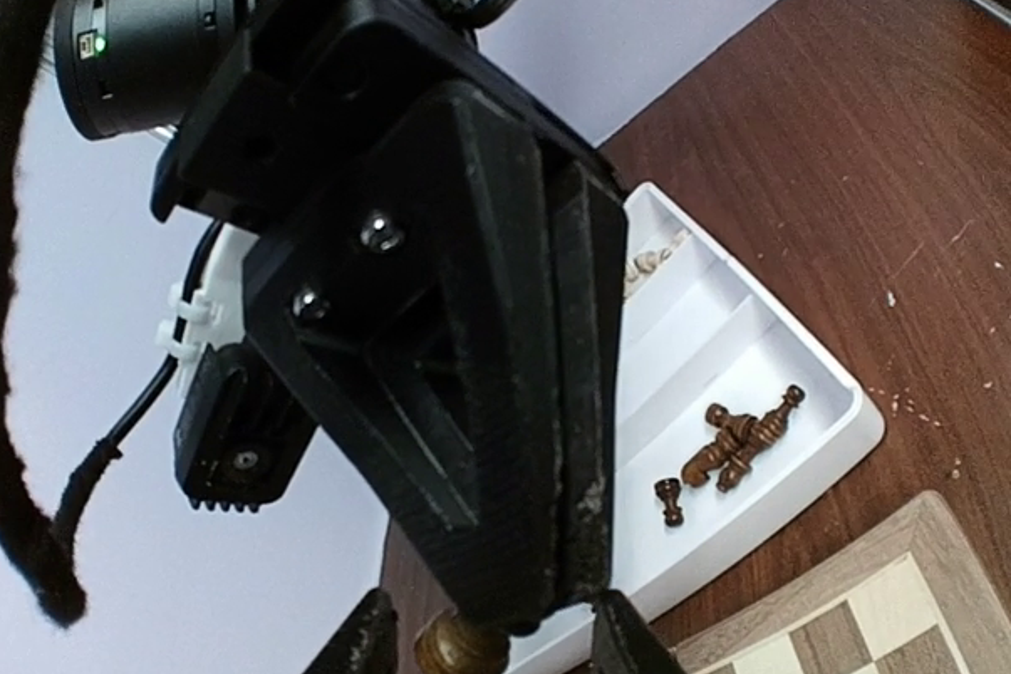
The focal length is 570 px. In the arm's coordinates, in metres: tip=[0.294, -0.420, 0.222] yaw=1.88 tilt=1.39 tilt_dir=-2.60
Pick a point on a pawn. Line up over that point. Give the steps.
Pawn: at (461, 658)
Spot straight below the gripper: (846, 668)
Gap right in the image ≈ 0.004 m
Gap up in the image ≈ -0.011 m
Image right, in the arm's axes = (cos(yaw), sin(yaw)) = (cos(1.88), sin(1.88)) = (-0.304, 0.953)
Image up, in the arm's axes = (-sin(yaw), cos(yaw)) = (-0.953, -0.304)
Move = gap right · image right + gap up · image up = 0.004 · (-0.304, 0.953) + (-0.011) · (-0.953, -0.304) = (0.009, 0.007) m
Target = tip + move = (0.294, -0.420) + (0.009, 0.007) = (0.303, -0.413) m
Distance to move = √(0.009² + 0.007²) = 0.011 m
Already lined up (within 0.02 m)? 0.011 < 0.02, so yes
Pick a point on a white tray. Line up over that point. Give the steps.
White tray: at (755, 352)
Spot straight below the gripper: (846, 668)
Gap right in the image ≈ 0.005 m (measured parallel to the ground, though from here the point appears left of the landing spot)
Gap up in the image ≈ 0.189 m
Image right, in the arm's axes = (cos(yaw), sin(yaw)) = (cos(1.88), sin(1.88)) = (-0.304, 0.953)
Image up, in the arm's axes = (-sin(yaw), cos(yaw)) = (-0.953, -0.304)
Move = gap right · image right + gap up · image up = 0.005 · (-0.304, 0.953) + 0.189 · (-0.953, -0.304) = (-0.182, -0.053) m
Target = tip + move = (0.294, -0.420) + (-0.182, -0.053) = (0.112, -0.473) m
Distance to move = √((-0.182)² + (-0.053)²) = 0.190 m
Already lined up (within 0.02 m)? 0.190 ≥ 0.02, so no
